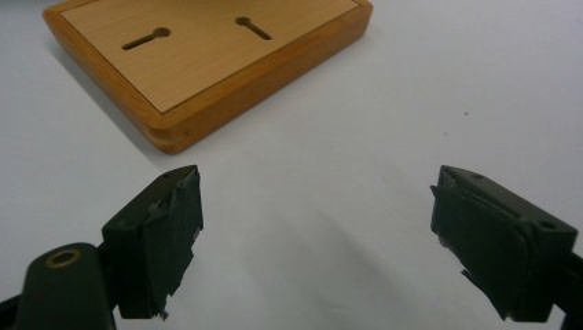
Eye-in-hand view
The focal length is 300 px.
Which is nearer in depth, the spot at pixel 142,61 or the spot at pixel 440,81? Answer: The spot at pixel 142,61
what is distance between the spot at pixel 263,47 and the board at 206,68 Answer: 3.5 centimetres
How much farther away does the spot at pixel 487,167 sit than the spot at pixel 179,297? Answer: 4.9 centimetres
